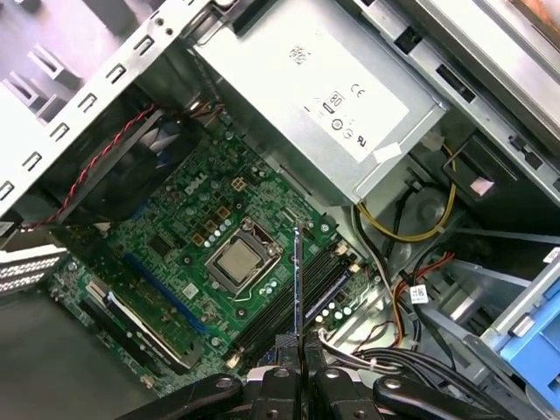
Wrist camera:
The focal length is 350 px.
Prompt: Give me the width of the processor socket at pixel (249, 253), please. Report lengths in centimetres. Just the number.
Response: 7

